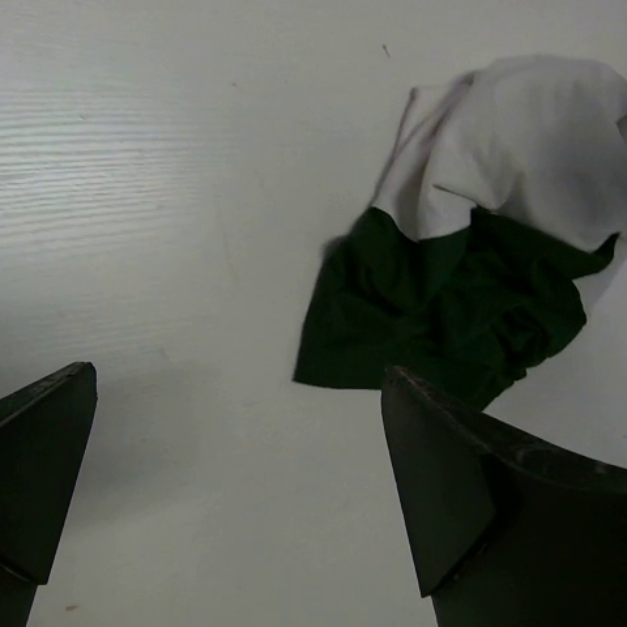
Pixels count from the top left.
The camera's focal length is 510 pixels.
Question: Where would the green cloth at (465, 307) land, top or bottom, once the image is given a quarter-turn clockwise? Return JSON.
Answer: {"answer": "bottom"}

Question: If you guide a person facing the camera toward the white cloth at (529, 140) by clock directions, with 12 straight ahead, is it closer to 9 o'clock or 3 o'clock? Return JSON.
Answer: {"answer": "9 o'clock"}

